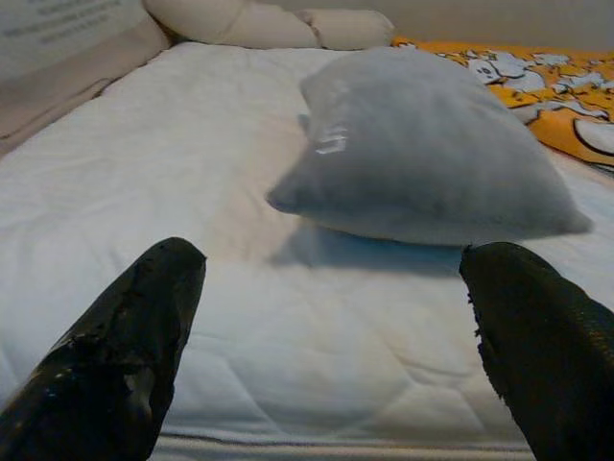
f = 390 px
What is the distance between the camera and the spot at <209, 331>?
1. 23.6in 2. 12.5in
2.
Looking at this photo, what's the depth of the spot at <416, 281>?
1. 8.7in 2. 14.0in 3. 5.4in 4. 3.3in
2.
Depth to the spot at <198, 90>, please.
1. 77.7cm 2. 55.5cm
1.
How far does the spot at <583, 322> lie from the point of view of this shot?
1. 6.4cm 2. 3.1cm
1.
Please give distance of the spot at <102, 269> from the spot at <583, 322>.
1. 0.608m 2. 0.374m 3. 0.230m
2.
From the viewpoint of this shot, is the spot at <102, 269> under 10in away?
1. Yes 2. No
2.
